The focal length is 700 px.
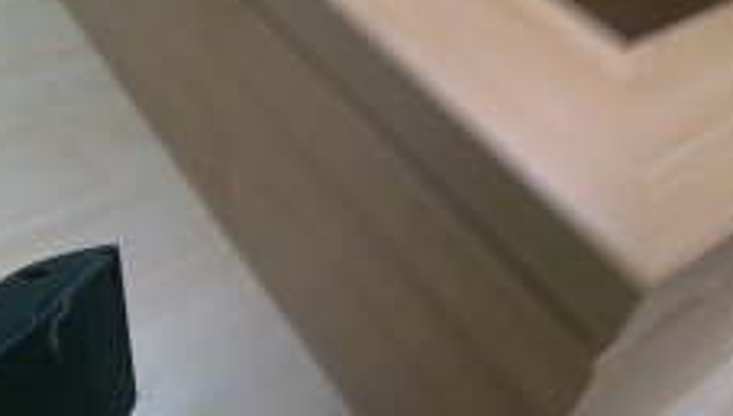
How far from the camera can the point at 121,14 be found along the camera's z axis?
172 millimetres

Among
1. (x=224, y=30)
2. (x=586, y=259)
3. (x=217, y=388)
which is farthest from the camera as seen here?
(x=217, y=388)

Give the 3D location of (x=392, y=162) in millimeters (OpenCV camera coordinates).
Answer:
(3, -6, 87)

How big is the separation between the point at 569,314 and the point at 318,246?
0.059m

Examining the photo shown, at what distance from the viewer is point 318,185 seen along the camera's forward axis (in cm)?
11.0

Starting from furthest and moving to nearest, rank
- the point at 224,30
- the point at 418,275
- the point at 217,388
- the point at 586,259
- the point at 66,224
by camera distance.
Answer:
the point at 66,224 → the point at 217,388 → the point at 224,30 → the point at 418,275 → the point at 586,259

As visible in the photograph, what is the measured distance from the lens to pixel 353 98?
0.089 metres

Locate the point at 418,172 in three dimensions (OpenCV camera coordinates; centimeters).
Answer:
(0.6, -0.4, 8.3)

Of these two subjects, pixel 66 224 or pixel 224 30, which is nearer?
pixel 224 30

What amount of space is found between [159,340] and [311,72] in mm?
79

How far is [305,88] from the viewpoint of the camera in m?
0.100

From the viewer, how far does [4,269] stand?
159mm

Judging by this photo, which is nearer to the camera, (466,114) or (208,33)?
(466,114)

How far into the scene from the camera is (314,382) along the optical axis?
0.144 m

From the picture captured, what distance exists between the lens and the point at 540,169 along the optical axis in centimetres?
6.7

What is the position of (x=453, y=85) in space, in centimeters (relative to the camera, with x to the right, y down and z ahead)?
(0.9, -1.3, 7.5)

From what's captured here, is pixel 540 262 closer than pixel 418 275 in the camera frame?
Yes

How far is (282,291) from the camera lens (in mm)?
148

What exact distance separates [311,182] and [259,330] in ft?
0.172

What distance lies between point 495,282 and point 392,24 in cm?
3.2

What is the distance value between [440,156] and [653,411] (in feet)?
0.273

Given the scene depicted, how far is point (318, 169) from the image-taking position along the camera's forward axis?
0.353ft
